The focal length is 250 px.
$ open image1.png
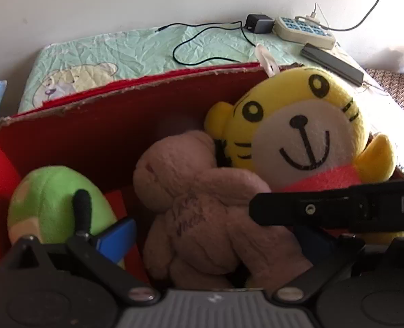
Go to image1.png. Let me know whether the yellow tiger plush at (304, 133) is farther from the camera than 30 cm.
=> no
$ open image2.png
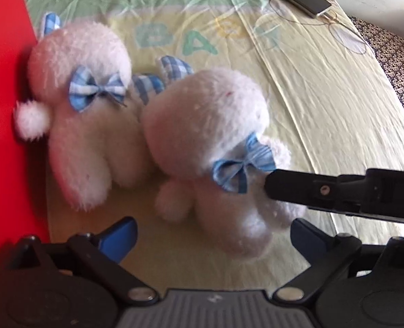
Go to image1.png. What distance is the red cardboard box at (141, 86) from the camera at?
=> about 17.7 cm
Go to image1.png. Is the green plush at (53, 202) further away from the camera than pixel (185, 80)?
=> no
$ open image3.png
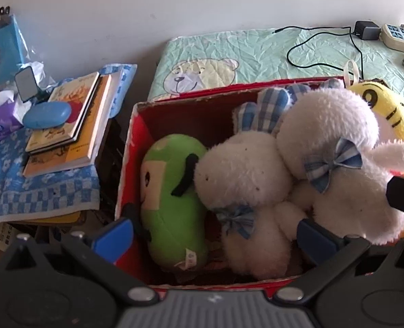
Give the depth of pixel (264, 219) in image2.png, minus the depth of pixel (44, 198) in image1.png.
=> 2.4 cm
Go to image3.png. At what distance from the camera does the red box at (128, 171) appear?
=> about 22.4 cm
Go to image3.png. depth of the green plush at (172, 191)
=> about 21.3 cm
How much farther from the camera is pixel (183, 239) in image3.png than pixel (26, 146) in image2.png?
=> 7.3 cm
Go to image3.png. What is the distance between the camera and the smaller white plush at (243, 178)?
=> about 17.2 cm
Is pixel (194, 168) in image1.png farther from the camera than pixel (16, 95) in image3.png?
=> no
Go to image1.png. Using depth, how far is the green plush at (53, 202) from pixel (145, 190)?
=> about 6.5 cm
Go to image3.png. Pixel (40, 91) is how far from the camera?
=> about 57.7 cm
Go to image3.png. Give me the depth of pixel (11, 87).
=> about 54.8 cm
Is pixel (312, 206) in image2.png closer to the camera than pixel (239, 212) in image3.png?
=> yes
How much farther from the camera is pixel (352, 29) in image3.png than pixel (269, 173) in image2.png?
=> 38.0 cm
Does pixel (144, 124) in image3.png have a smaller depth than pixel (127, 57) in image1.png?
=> yes
